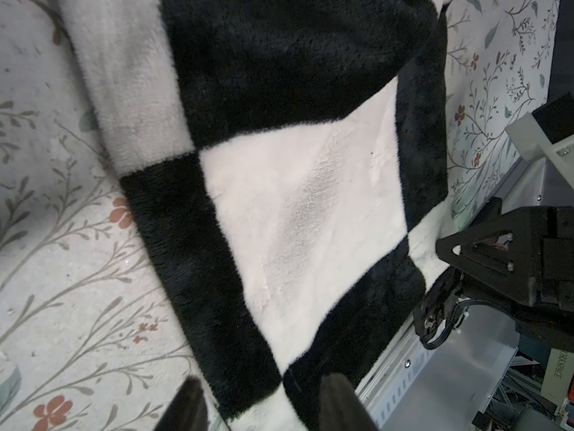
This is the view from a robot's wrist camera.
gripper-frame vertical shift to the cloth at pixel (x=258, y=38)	3.4 inches up
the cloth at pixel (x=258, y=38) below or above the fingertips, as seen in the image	above
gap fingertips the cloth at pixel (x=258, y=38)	4.3 inches
